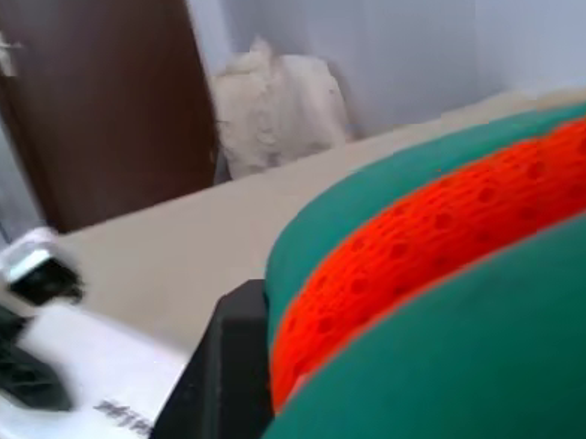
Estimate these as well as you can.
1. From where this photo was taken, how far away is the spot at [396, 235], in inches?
Depth: 2.8 in.
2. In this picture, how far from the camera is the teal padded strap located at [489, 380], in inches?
2.1 in or so.
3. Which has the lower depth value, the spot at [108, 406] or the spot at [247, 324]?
The spot at [247, 324] is in front.
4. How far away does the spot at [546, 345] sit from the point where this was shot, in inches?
Depth: 2.1 in.
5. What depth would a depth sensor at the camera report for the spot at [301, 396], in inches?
About 2.5 in from the camera.
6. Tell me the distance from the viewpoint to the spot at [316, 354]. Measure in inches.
About 2.8 in from the camera.
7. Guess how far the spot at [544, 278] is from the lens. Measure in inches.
2.3 in, roughly.
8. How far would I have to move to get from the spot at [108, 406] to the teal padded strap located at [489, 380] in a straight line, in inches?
Best guess: 12.8 in.
